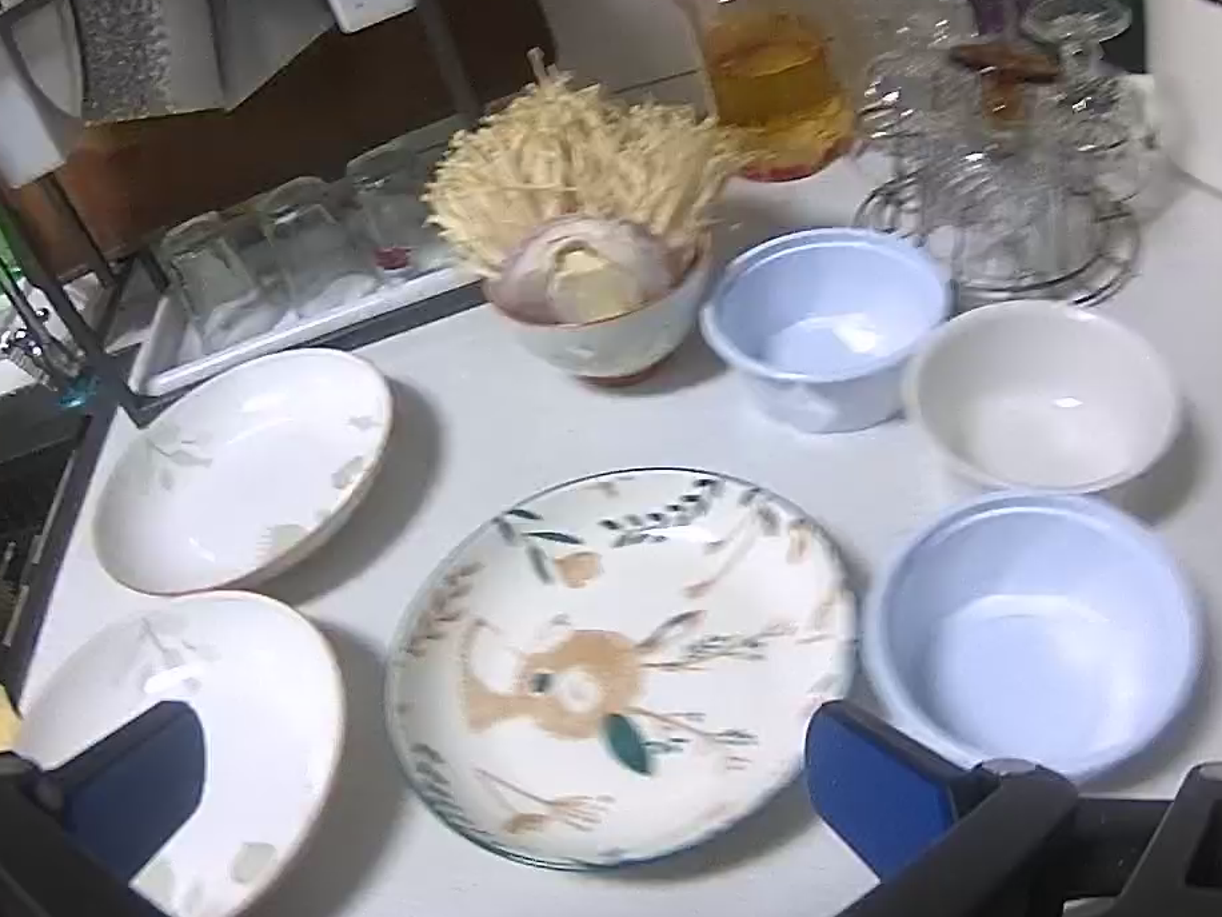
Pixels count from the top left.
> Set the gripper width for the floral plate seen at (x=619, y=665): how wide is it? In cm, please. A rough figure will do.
18 cm
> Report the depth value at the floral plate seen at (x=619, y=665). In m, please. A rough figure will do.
0.39 m
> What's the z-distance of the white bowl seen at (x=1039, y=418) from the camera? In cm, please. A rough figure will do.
41 cm
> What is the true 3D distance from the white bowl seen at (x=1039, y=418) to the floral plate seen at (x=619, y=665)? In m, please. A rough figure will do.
0.23 m
